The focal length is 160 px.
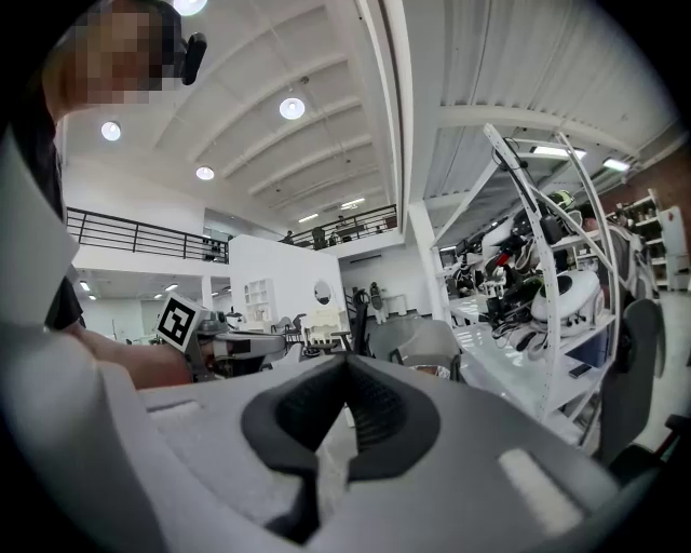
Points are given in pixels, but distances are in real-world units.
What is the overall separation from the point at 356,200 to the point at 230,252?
6.080 metres

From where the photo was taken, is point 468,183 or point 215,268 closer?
point 468,183

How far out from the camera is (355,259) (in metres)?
6.000

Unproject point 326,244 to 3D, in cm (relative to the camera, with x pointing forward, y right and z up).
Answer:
(590.3, -72.4, 115.0)

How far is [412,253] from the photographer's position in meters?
5.476

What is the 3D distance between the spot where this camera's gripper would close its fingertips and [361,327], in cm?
148.6

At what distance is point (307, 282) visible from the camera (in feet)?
13.617

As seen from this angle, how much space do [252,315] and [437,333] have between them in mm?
4953

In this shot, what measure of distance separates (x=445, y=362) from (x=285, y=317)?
159.79 inches

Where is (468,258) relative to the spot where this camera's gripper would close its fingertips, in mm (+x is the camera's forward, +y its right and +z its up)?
(868, 852, 172)

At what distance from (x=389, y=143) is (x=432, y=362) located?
5200 millimetres

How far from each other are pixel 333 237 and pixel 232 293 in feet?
13.313

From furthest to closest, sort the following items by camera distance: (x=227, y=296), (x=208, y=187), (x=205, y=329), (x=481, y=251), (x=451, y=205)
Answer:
(x=227, y=296) > (x=208, y=187) > (x=451, y=205) > (x=481, y=251) > (x=205, y=329)

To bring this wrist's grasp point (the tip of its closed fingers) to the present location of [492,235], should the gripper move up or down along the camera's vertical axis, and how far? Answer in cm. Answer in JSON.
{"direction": "up", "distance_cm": 30.1}

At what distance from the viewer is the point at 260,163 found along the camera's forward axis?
5034 millimetres

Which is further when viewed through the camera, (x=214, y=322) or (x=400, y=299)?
(x=400, y=299)

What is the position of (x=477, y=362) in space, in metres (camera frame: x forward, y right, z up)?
(1.114, 1.168, -0.770)

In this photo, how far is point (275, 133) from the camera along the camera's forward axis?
3978mm

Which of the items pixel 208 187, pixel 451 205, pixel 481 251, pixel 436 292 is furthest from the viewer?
pixel 208 187

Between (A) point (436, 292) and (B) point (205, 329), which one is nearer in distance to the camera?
(B) point (205, 329)

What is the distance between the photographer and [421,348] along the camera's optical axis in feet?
3.910

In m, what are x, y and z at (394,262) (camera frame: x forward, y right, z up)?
(5.609, 1.709, 0.454)

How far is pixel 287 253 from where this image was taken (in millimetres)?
4353

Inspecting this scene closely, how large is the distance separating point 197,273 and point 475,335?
6830mm

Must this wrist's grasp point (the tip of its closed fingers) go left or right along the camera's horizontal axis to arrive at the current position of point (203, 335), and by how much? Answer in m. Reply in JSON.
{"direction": "left", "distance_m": 0.201}

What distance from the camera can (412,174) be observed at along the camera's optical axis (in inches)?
68.74

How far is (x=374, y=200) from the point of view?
25.658ft
